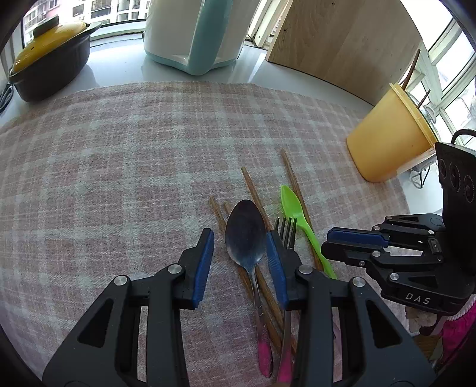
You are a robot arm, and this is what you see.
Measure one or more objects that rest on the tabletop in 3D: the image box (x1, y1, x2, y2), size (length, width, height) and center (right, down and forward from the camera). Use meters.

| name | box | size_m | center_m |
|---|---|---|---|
| metal spoon | [225, 200, 273, 377] | [0.181, 0.029, 0.022] | [0.016, 0.094, 0.115] |

